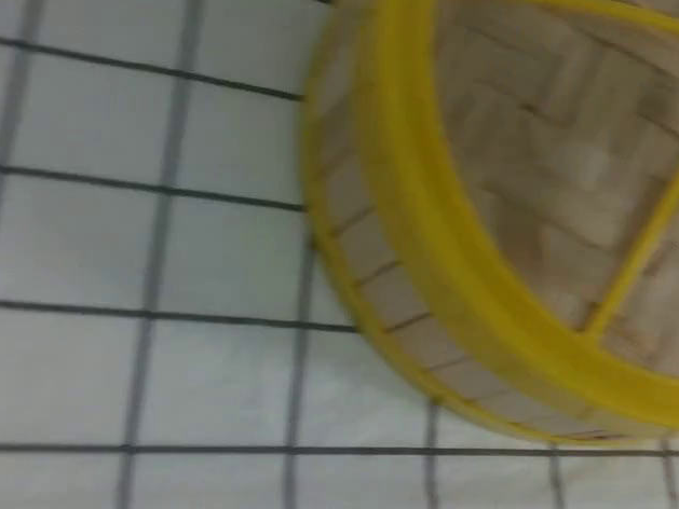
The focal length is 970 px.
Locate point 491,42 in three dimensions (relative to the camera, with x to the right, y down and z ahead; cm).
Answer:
(3.8, -5.3, 24.2)

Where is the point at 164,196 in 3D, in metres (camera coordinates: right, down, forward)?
(-0.055, -0.018, 0.320)

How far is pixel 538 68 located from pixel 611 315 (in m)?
0.064

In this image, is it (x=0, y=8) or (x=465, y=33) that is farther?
(x=0, y=8)

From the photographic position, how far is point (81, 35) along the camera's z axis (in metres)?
0.327

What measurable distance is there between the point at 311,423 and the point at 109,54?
136mm

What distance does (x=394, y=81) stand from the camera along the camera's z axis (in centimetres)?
24.4

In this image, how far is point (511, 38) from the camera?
24.2 cm

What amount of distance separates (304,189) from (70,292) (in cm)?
8.0

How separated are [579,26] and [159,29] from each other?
153 millimetres

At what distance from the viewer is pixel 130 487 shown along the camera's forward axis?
29.2cm

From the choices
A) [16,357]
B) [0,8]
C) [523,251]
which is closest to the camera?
[523,251]

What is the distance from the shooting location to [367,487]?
31.5 cm

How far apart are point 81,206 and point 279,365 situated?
0.255ft

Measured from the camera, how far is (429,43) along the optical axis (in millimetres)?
244

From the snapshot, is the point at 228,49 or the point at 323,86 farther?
the point at 228,49

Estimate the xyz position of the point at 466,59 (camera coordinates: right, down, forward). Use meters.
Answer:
(0.032, -0.049, 0.242)

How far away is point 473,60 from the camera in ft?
0.793

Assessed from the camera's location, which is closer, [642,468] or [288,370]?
[288,370]

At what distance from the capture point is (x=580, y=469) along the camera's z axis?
34.1 cm

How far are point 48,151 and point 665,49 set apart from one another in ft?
0.611

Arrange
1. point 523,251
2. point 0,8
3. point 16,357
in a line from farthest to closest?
point 0,8 > point 16,357 > point 523,251

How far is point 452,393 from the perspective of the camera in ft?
1.002
